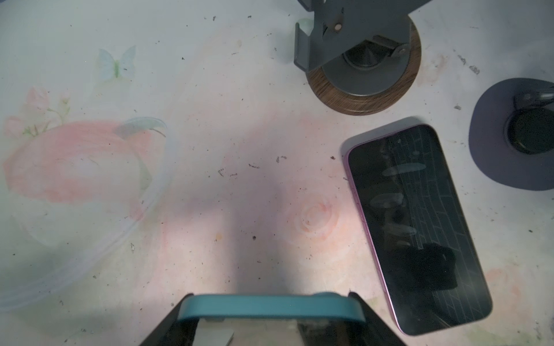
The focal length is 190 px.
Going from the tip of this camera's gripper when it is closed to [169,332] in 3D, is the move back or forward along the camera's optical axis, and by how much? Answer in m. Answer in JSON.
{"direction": "back", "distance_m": 0.025}

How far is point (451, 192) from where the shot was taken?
14.9cm

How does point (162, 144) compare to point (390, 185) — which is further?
point (162, 144)

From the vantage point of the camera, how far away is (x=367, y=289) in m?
0.162

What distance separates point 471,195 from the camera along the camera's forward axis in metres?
0.157

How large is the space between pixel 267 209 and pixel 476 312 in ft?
0.574

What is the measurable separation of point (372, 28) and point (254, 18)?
12.3 cm

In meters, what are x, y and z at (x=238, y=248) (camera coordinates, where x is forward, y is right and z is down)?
(0.175, -0.028, 0.050)

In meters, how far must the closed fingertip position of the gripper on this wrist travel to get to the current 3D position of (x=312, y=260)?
0.083

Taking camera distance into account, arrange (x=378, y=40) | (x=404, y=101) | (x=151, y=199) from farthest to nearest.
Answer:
(x=151, y=199) → (x=404, y=101) → (x=378, y=40)

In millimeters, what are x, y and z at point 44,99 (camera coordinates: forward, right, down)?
(205, -236, -90)

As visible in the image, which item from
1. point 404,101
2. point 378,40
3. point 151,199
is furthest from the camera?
point 151,199

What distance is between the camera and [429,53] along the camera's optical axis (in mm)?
166

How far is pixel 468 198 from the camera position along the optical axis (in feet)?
0.517

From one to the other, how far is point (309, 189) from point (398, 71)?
0.114m

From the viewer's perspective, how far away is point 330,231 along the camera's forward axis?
16.7 centimetres

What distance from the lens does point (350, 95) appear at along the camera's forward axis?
0.162m

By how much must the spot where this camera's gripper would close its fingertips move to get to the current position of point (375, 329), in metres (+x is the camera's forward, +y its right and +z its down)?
(-0.025, 0.038, -0.004)

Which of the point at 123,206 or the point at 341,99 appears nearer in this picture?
the point at 341,99

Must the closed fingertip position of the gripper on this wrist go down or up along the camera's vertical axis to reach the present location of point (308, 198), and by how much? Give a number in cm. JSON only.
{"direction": "up", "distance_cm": 4.3}

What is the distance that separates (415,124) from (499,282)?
0.133 m

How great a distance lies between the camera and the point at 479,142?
0.158 meters

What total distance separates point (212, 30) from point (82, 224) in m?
0.219

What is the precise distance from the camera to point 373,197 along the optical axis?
0.156 meters

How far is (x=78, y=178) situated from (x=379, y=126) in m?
0.293

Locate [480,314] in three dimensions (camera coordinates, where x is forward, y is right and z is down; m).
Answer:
(0.146, 0.160, 0.088)
